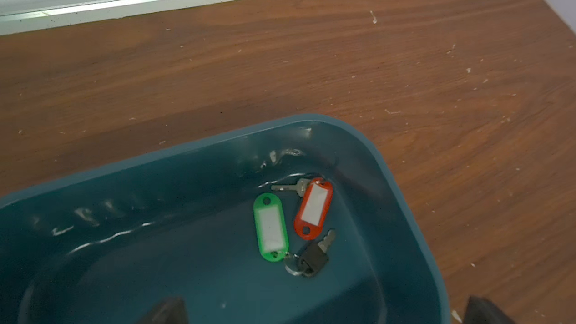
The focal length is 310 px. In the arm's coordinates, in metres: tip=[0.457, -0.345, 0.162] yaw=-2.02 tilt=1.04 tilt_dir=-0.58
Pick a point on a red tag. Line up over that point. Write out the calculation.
Red tag: at (319, 192)
Going straight down, the gripper lands at: (276, 321)
Error right in the picture ≈ 0.028 m
Error up in the picture ≈ 0.082 m
Picture right, in the arm's axes = (cos(yaw), sin(yaw)) = (cos(-2.02), sin(-2.02)) = (-0.434, -0.901)
Picture up, in the arm's axes = (-sin(yaw), cos(yaw)) = (0.901, -0.434)
Move = error right * picture right + error up * picture up = 0.028 * (-0.434, -0.901) + 0.082 * (0.901, -0.434) = (0.062, -0.061) m
Goal = tip + move = (0.457, -0.345) + (0.062, -0.061) = (0.519, -0.406) m
Distance to move = sqrt(0.062^2 + (-0.061)^2) = 0.087 m
Already lined up (within 0.02 m)? 0.087 >= 0.02, so no
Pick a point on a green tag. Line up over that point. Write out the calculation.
Green tag: at (268, 205)
Going straight down, the gripper lands at: (276, 321)
Error right in the picture ≈ -0.012 m
Error up in the picture ≈ 0.071 m
Picture right, in the arm's axes = (cos(yaw), sin(yaw)) = (cos(-2.02), sin(-2.02)) = (-0.434, -0.901)
Picture up, in the arm's axes = (-sin(yaw), cos(yaw)) = (0.901, -0.434)
Move = error right * picture right + error up * picture up = -0.012 * (-0.434, -0.901) + 0.071 * (0.901, -0.434) = (0.069, -0.020) m
Goal = tip + move = (0.457, -0.345) + (0.069, -0.020) = (0.526, -0.365) m
Distance to move = sqrt(0.069^2 + (-0.020)^2) = 0.072 m
Already lined up (within 0.02 m)? 0.072 >= 0.02, so no
